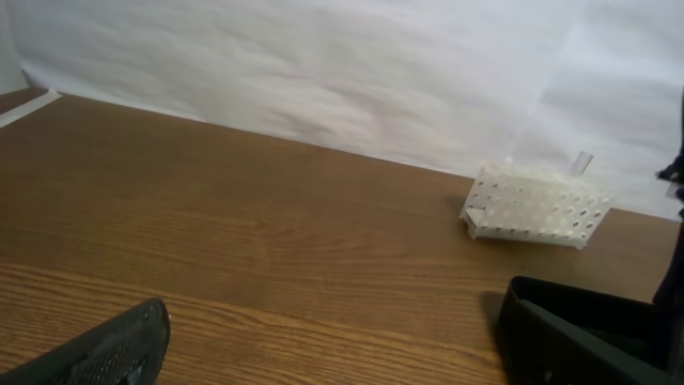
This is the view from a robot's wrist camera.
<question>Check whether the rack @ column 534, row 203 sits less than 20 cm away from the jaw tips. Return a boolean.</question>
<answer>False</answer>
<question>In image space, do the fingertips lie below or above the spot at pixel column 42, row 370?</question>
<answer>Above</answer>
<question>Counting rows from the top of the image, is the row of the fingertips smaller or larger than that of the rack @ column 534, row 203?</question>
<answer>Larger</answer>
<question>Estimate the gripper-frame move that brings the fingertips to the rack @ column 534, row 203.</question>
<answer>24.0 cm to the right; 14.0 cm down; 34.2 cm forward</answer>
